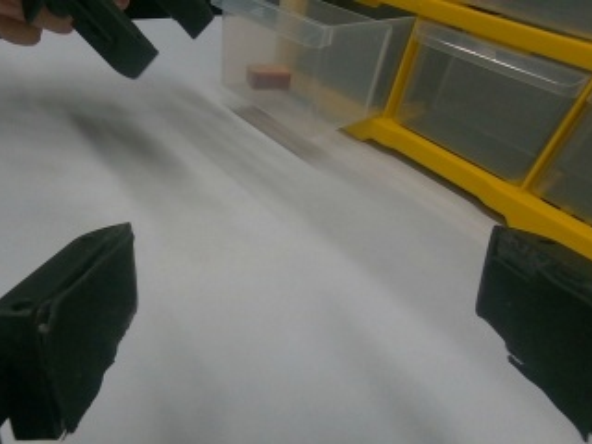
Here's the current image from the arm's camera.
the organizer @ (522,119) distance from viewpoint = 27.5 cm
the surface at (60,39) compared to the surface at (511,47), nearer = the surface at (511,47)
the surface at (326,128) distance from the organizer @ (522,119) = 13.0 cm
depth of the surface at (372,335) = 19.9 cm
